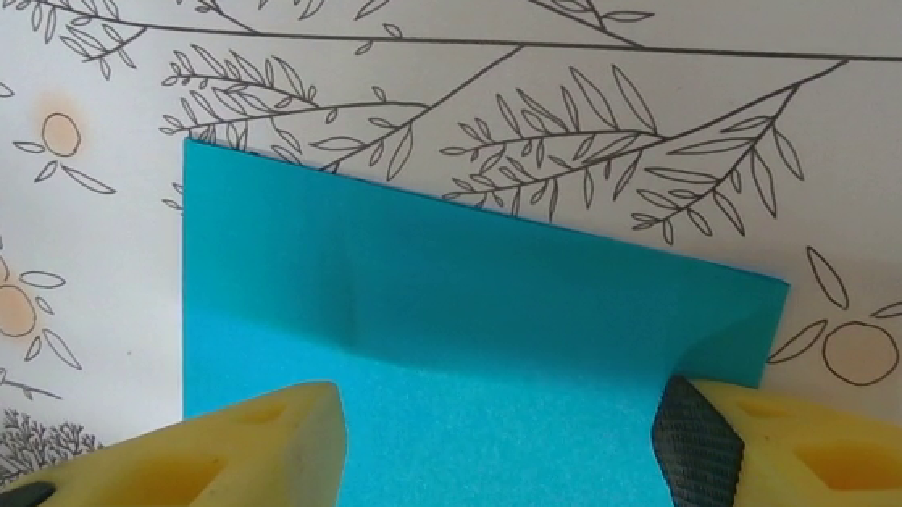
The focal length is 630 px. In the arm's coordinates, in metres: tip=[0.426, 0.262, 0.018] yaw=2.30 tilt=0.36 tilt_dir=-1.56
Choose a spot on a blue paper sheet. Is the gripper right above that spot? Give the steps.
Blue paper sheet: at (497, 351)
Going straight down, the gripper lands at: (521, 388)
Error right in the picture ≈ -0.004 m
Error up in the picture ≈ 0.006 m
Picture right, in the arm's axes = (cos(yaw), sin(yaw)) = (cos(2.30), sin(2.30)) = (-0.666, 0.746)
Picture up, in the arm's axes = (-sin(yaw), cos(yaw)) = (-0.746, -0.666)
Move = error right * picture right + error up * picture up = -0.004 * (-0.666, 0.746) + 0.006 * (-0.746, -0.666) = (-0.002, -0.007) m
Goal = tip + move = (0.426, 0.262) + (-0.002, -0.007) = (0.424, 0.255) m
Length of the move = sqrt((-0.002)^2 + (-0.007)^2) = 0.007 m
Lined up (within 0.02 m)? 0.007 < 0.02, so yes
